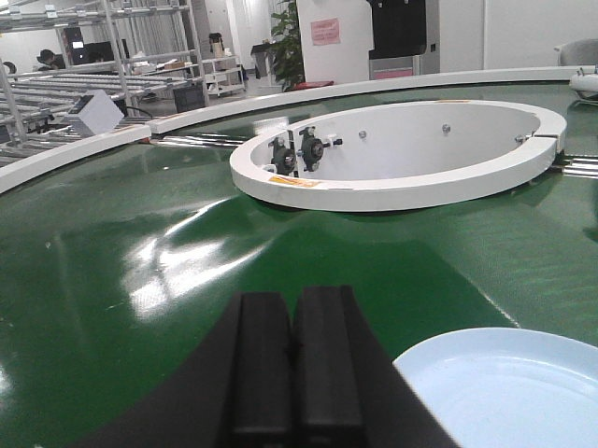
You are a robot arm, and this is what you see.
Q: Could you estimate how far point (x=488, y=426) is from the camera (centimetres)? Say it as you would aloud.
A: Twenty-nine centimetres.
Q: Looking at this photo, what's the depth of point (x=15, y=385) (centimetres)? Say it as you would aloud.
A: Thirty-eight centimetres.
Q: Quick one: depth of point (x=254, y=146) (centimetres)? Say it as you would aloud.
A: Ninety-two centimetres.
Q: Estimate how far from the lens point (x=240, y=206) is. [centimetres] Say it as you would aloud.
A: Seventy-one centimetres.
Q: how far away is point (x=17, y=188) from the camera in this shot
[centimetres] Say it as you would aloud.
A: One hundred centimetres.
Q: Tell me the distance from the viewpoint to point (x=234, y=307). [centimetres] Say it as you would aloud.
A: Eleven centimetres.
Q: Give me the range from the camera to point (x=13, y=382). [centimetres] Say it as you would aloud.
A: Thirty-eight centimetres.
